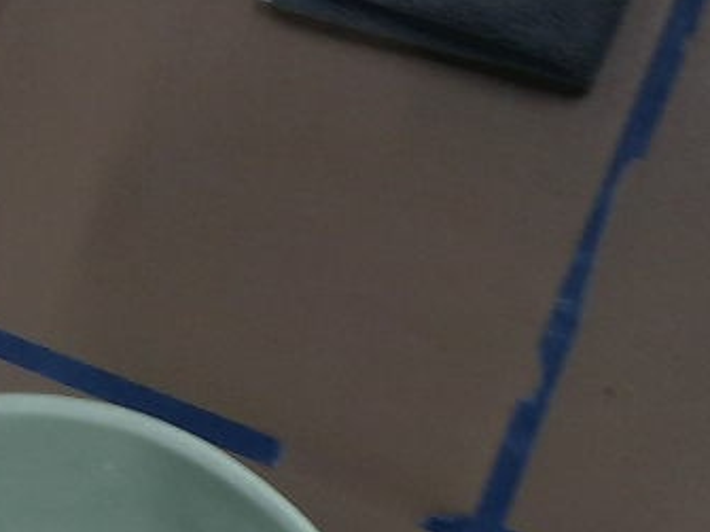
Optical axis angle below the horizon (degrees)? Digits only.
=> 76
